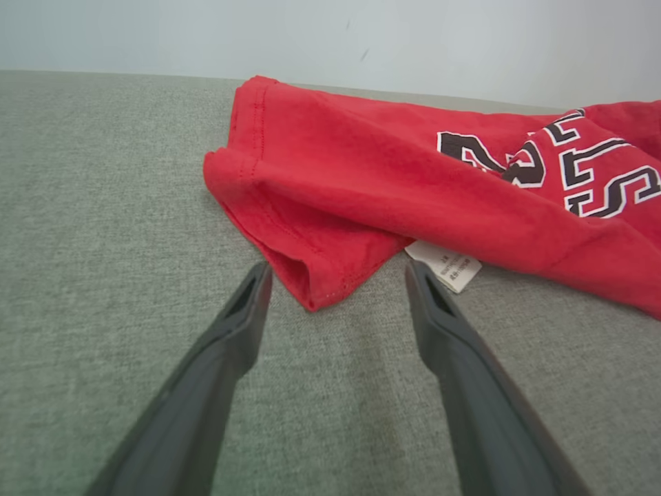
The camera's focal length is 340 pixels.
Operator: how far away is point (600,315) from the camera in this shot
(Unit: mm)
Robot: 167 mm from the camera.
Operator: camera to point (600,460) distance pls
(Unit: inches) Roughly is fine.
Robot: 5 in or so.
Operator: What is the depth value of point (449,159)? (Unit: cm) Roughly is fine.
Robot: Roughly 17 cm.
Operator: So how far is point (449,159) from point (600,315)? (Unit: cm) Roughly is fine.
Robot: About 11 cm.
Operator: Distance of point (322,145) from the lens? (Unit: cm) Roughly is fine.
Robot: About 18 cm.
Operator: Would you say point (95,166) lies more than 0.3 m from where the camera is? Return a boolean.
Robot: false
